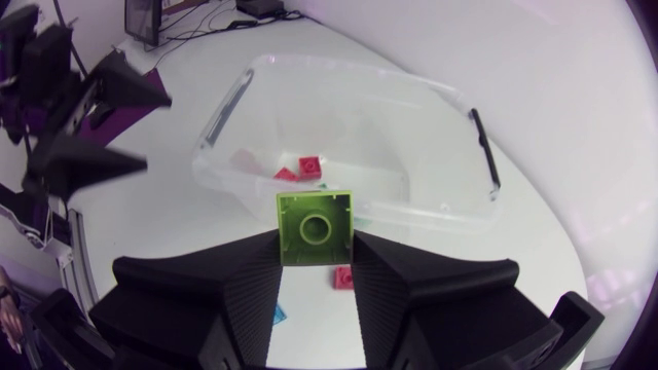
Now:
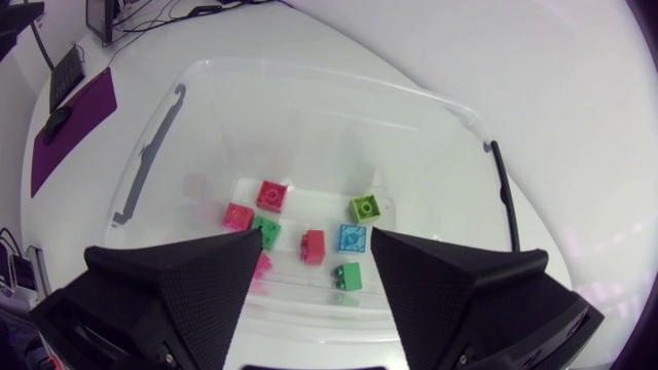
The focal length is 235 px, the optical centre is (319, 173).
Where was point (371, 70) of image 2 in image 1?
[389, 76]
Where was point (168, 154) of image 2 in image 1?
[241, 116]
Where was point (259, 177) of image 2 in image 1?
[299, 151]
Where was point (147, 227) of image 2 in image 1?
[222, 162]
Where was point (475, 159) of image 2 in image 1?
[462, 126]
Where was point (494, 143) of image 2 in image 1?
[474, 111]
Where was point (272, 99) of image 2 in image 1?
[315, 86]
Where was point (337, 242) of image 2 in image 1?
hidden
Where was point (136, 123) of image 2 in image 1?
[188, 113]
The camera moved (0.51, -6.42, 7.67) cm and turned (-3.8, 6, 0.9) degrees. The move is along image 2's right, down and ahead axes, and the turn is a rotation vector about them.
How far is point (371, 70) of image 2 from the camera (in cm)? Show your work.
Match in image 1: (389, 76)
Lens distortion: too large to triangulate
Depth by eye ≈ 46.8 cm
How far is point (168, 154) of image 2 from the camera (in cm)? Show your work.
Match in image 1: (241, 116)
Lens distortion: too large to triangulate
Depth by eye ≈ 15.8 cm
